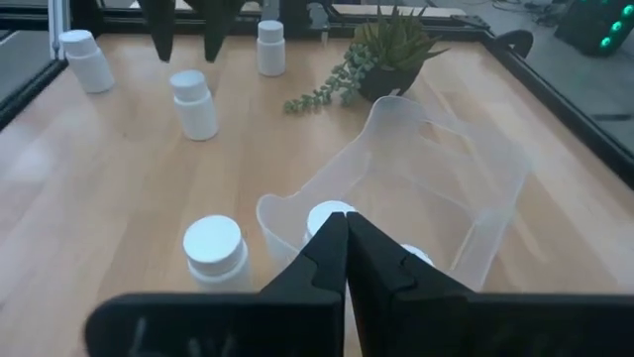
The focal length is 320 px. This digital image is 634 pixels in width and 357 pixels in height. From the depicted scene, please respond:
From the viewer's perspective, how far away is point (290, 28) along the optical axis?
579 millimetres

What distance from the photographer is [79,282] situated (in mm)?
247

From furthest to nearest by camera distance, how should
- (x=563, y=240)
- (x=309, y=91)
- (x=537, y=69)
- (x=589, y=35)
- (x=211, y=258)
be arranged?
(x=589, y=35)
(x=537, y=69)
(x=309, y=91)
(x=563, y=240)
(x=211, y=258)

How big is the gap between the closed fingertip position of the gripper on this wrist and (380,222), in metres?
0.20

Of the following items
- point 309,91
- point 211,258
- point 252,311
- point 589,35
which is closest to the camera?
point 252,311

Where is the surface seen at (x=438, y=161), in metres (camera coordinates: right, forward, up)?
(0.141, 0.373, 0.020)

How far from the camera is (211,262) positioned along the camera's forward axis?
0.636 feet

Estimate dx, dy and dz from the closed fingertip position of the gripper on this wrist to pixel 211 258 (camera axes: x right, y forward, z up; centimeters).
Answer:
(-7.4, 8.5, -3.0)

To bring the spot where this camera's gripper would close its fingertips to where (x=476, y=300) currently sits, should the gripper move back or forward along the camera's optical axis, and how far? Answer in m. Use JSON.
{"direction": "back", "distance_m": 0.071}

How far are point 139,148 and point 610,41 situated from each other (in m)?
3.76

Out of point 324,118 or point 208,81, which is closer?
point 324,118

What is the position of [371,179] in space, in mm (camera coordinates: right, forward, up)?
(59, 345, -2)

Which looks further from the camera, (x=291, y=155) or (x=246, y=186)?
(x=291, y=155)

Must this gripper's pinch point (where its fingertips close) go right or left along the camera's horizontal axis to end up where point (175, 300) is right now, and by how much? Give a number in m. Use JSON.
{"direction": "left", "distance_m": 0.026}

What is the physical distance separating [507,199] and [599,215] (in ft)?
0.30

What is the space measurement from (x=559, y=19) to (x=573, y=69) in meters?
0.80

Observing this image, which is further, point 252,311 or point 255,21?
point 255,21

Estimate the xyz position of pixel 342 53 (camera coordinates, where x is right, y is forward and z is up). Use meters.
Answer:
(0.044, 0.561, 0.218)

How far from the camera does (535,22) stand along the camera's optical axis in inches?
129.29

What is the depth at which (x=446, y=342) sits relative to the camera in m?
0.04

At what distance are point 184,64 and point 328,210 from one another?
0.41 meters

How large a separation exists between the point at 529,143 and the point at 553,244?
0.521ft

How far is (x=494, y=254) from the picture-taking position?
0.932ft

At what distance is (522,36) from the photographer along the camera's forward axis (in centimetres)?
57.8

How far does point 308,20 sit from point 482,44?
0.34 metres

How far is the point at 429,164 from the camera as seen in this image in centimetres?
36.8

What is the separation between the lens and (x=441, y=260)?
0.28 metres
